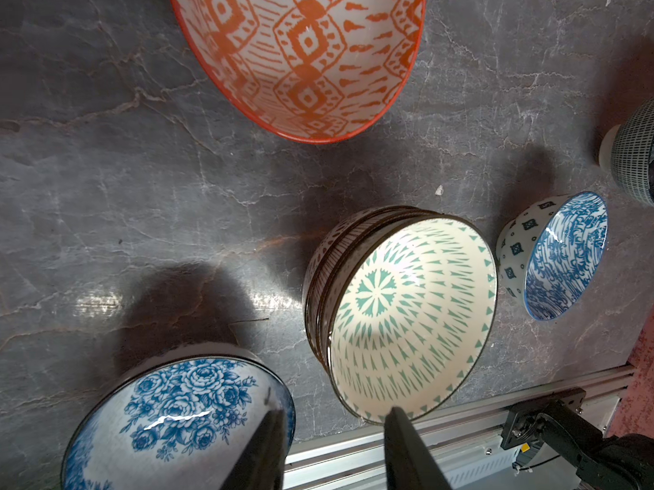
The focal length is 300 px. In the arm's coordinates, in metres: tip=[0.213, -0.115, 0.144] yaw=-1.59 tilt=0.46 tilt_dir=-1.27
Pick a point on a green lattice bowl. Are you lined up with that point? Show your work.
Green lattice bowl: at (410, 303)
Where the gripper would land: (252, 272)
Error right in the picture ≈ 0.102 m
Error up in the picture ≈ -0.024 m
Picture right, in the arm's axes = (cos(yaw), sin(yaw)) = (cos(-1.59), sin(-1.59)) = (-0.019, -1.000)
Picture up, in the arm's axes = (-sin(yaw), cos(yaw)) = (1.000, -0.019)
Move = error right × picture right + error up × picture up = 0.102 × (-0.019, -1.000) + (-0.024) × (1.000, -0.019) = (-0.026, -0.102) m
New position = tip + move = (0.213, -0.115) + (-0.026, -0.102) = (0.187, -0.217) m
Distance to move = √((-0.026)² + (-0.102)²) = 0.105 m
Lined up (within 0.02 m)? 0.105 ≥ 0.02, so no
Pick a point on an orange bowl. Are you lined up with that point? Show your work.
Orange bowl: at (307, 56)
Where the gripper would land: (252, 272)
Error right in the picture ≈ 0.041 m
Error up in the picture ≈ 0.126 m
Picture right, in the arm's axes = (cos(yaw), sin(yaw)) = (cos(-1.59), sin(-1.59)) = (-0.019, -1.000)
Picture up, in the arm's axes = (-sin(yaw), cos(yaw)) = (1.000, -0.019)
Move = error right × picture right + error up × picture up = 0.041 × (-0.019, -1.000) + 0.126 × (1.000, -0.019) = (0.125, -0.043) m
New position = tip + move = (0.213, -0.115) + (0.125, -0.043) = (0.338, -0.158) m
Distance to move = √(0.125² + (-0.043)²) = 0.132 m
Lined up (within 0.02 m)? 0.132 ≥ 0.02, so no
